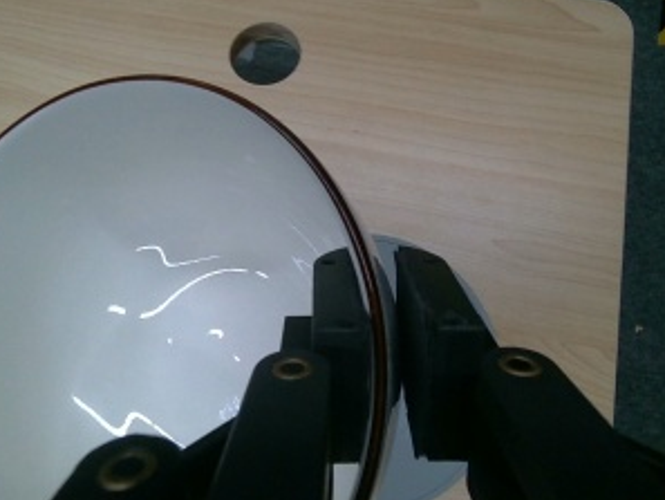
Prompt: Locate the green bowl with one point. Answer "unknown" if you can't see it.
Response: unknown

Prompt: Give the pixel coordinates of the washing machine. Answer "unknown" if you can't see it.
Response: unknown

Prompt: Give a pixel on the bowl, and its distance along the optical axis in m. Answer "unknown" if you can't see it.
Response: (119, 321), 0.169 metres

